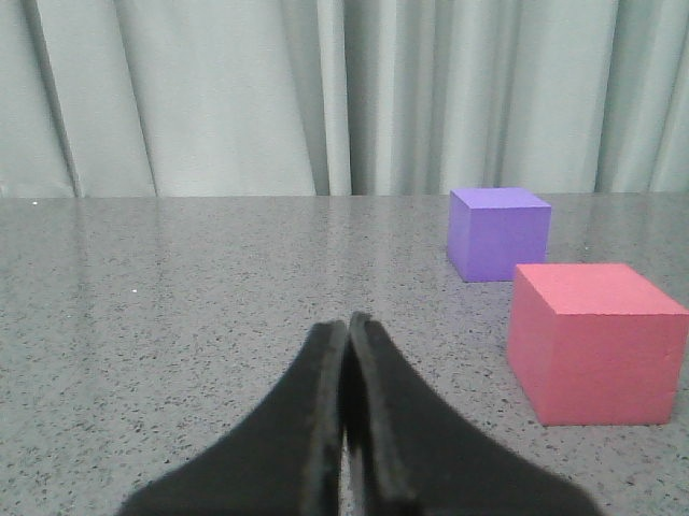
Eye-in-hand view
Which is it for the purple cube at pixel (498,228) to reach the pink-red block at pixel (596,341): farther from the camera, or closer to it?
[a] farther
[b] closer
b
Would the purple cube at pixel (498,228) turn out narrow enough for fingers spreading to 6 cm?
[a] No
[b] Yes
a
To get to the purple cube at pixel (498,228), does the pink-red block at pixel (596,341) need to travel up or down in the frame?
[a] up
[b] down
a
